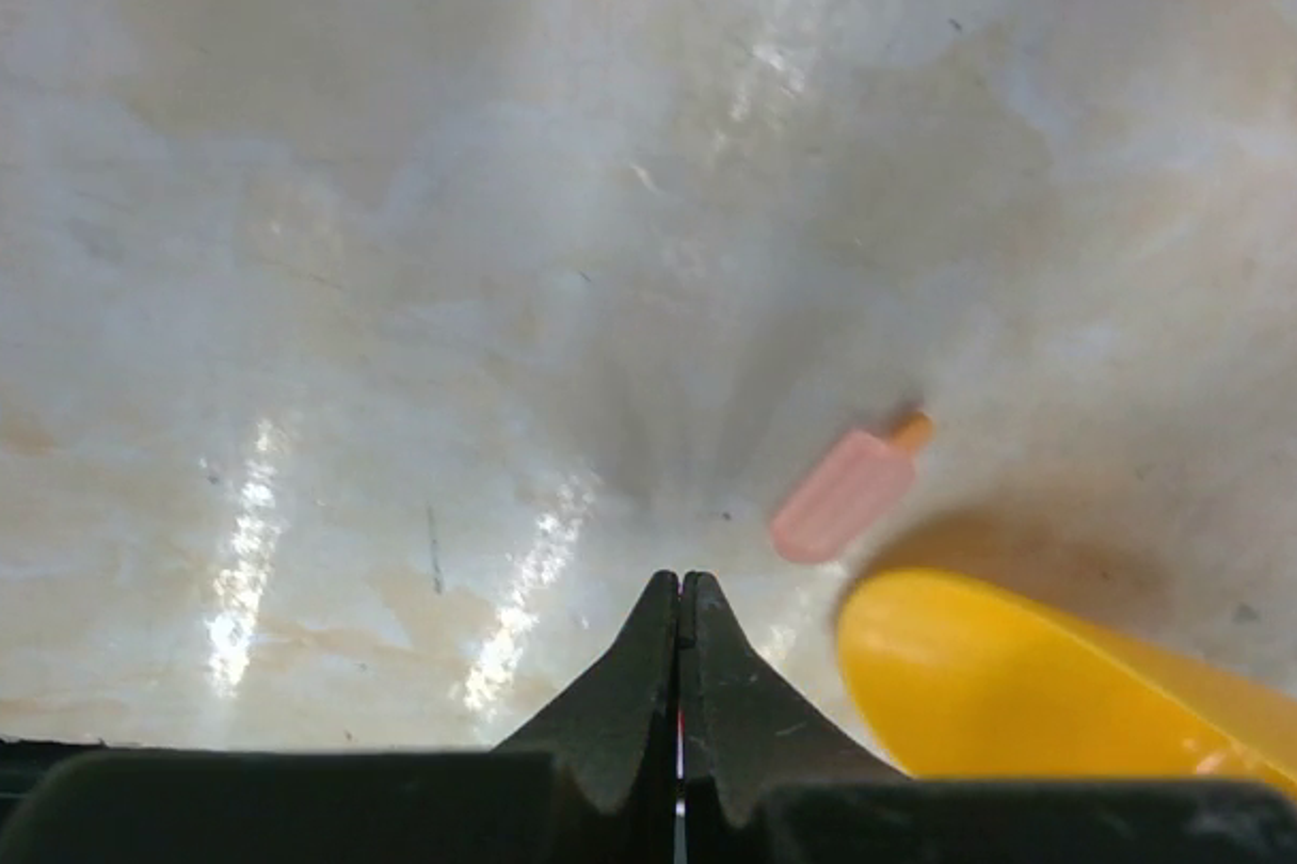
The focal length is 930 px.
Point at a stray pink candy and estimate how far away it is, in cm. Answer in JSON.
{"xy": [865, 474], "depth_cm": 16.1}
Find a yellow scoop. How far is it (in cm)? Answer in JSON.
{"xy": [1003, 690], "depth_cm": 16.8}
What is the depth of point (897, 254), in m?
0.13
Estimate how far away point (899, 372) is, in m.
0.15
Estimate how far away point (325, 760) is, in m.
0.03
